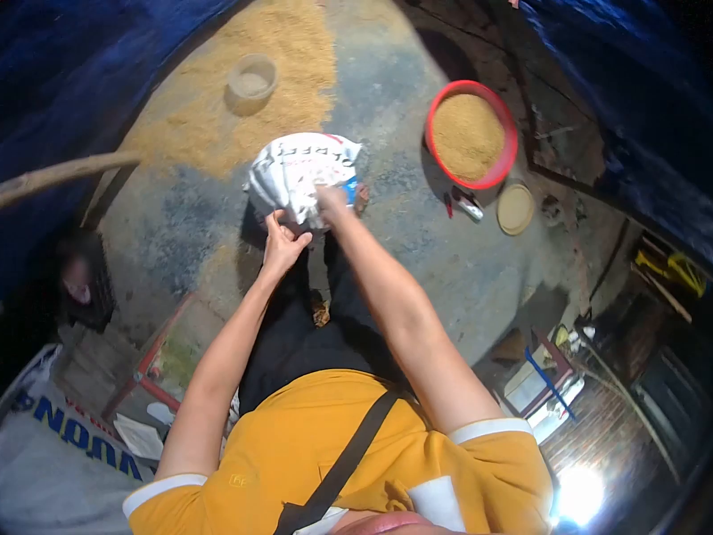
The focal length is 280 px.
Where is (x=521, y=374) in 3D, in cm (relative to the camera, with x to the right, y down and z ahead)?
(143.3, 89.5, 190.1)

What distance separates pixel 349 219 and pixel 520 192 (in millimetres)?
1276

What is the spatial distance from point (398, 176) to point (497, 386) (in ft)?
6.22

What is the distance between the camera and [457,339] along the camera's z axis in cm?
152.0

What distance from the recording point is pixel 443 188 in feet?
3.85

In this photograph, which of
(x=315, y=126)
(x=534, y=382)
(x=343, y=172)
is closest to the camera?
(x=343, y=172)

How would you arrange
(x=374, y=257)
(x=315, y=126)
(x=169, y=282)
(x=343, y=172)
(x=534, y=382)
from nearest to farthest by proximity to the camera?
(x=374, y=257) < (x=343, y=172) < (x=315, y=126) < (x=169, y=282) < (x=534, y=382)

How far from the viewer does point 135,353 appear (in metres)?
1.16

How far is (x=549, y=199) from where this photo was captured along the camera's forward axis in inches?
51.71

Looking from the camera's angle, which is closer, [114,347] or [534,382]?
[114,347]

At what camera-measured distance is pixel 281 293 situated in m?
0.65

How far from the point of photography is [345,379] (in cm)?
35.3

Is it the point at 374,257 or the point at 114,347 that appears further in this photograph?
the point at 114,347

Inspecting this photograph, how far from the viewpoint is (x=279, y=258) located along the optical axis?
1.423ft

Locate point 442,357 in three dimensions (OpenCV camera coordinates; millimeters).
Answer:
(93, 95, 271)

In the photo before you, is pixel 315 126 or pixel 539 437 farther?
pixel 539 437

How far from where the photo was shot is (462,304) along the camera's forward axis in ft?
4.80

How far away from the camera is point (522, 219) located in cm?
130.6

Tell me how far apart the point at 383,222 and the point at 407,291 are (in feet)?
2.85

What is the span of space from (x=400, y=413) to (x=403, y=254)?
1.03 metres

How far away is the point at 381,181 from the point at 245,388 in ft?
3.08

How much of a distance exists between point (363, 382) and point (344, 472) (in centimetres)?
15.8

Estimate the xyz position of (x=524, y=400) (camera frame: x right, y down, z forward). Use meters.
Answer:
(1.430, 1.089, 1.776)
